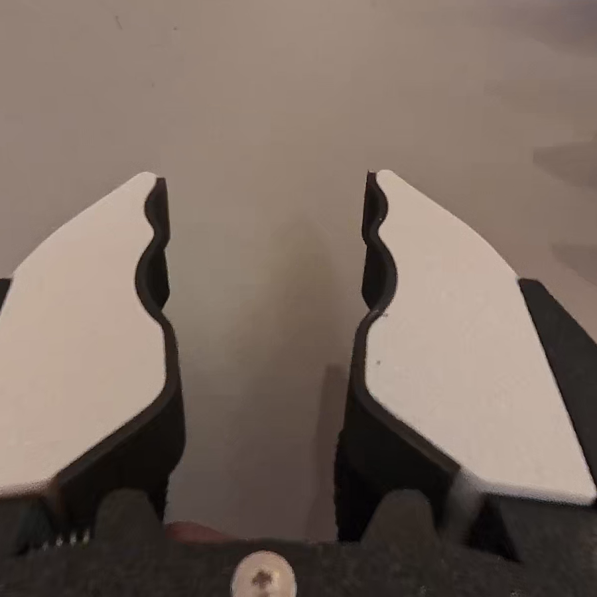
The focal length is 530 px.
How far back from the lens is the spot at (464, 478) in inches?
3 inches
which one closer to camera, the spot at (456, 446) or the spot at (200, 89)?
the spot at (456, 446)
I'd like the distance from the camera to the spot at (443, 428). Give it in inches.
3 inches
